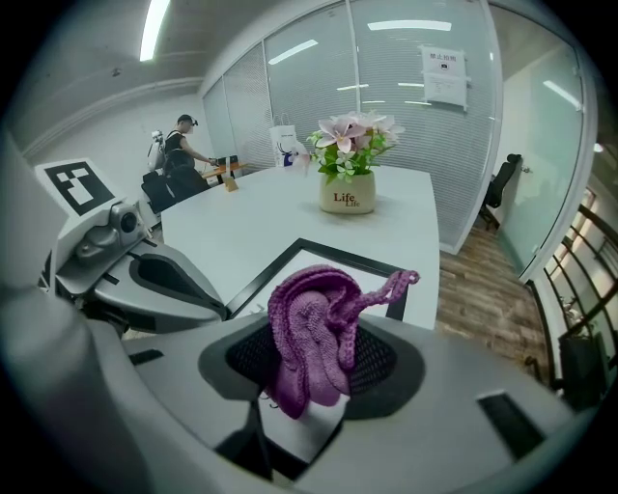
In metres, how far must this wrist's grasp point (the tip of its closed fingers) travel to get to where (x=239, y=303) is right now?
0.075

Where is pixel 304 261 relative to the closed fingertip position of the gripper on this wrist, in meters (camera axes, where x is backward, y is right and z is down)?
(-0.078, -0.001, -0.030)

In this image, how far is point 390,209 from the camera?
295mm

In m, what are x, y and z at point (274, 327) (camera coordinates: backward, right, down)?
(-0.073, -0.020, 0.046)

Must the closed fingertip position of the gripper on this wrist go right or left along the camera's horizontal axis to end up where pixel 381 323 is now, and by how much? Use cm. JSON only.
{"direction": "right", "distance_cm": 4.5}

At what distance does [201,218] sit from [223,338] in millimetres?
434

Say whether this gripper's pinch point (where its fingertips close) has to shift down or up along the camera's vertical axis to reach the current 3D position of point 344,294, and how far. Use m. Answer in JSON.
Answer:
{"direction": "up", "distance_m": 0.026}

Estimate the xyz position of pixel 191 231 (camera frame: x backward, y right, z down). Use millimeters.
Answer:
(-308, -300, -33)

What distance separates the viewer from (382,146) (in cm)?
18.6

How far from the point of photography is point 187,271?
11.9cm

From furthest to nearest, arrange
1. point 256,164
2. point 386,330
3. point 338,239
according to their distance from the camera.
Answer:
point 256,164 > point 338,239 > point 386,330

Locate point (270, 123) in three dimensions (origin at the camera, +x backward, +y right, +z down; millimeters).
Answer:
(-1551, -518, -1567)

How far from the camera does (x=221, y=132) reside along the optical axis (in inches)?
85.27

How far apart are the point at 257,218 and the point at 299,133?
1.641 metres

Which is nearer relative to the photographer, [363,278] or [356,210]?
[363,278]

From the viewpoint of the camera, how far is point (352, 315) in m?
0.071

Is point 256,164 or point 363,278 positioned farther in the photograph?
point 256,164

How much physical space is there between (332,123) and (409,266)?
240 mm

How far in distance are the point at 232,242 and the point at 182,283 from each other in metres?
0.148

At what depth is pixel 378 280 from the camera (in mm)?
150

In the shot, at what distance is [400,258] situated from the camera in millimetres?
180

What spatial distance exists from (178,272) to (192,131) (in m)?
4.054

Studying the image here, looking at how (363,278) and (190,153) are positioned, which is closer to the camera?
(363,278)

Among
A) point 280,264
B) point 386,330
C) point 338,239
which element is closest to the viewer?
point 386,330

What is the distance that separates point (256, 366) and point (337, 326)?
0.161ft

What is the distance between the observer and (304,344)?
6.9 cm

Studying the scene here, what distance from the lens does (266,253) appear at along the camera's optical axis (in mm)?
216
